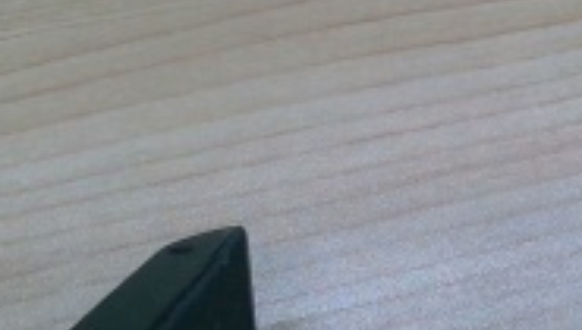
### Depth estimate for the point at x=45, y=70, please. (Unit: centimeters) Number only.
15.0

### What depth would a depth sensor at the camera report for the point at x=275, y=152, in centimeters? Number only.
13.0

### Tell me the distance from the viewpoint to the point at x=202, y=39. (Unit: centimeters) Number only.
14.8

